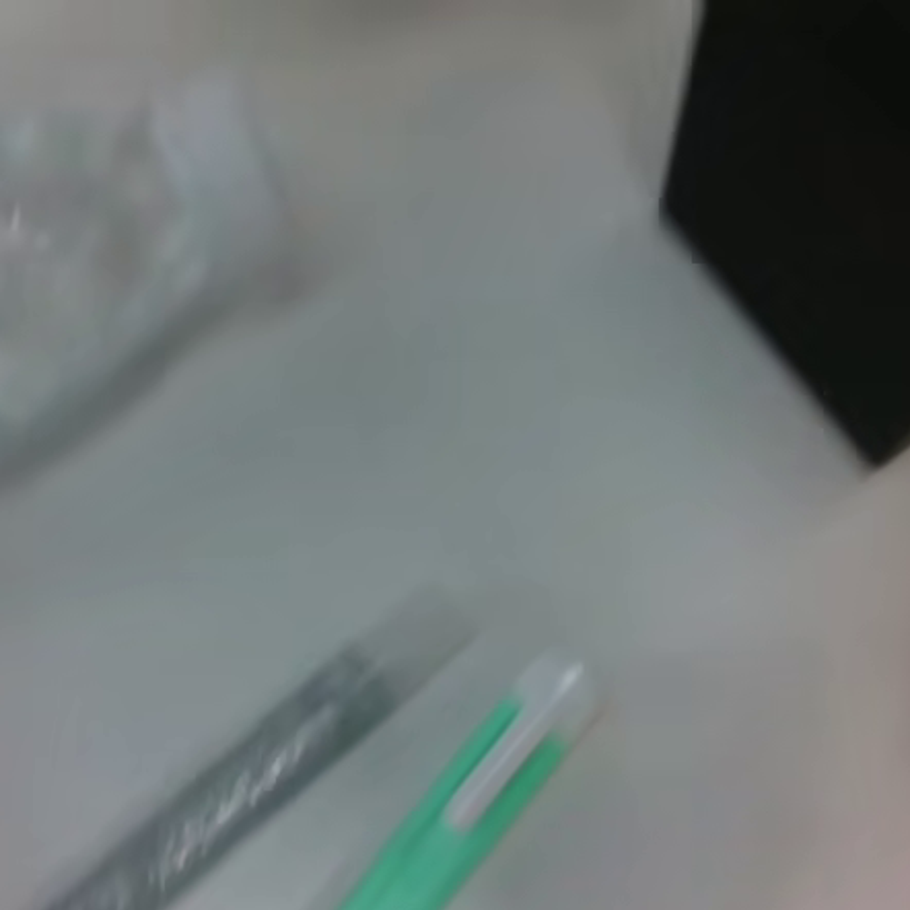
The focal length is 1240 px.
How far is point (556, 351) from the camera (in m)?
0.257
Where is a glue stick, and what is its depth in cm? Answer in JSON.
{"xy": [213, 814], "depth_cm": 23.6}
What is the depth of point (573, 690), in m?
0.239
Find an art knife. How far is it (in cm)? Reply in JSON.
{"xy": [449, 845], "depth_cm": 23.2}
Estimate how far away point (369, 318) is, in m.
0.262
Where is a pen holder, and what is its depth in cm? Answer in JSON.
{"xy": [882, 186], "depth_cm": 18.9}
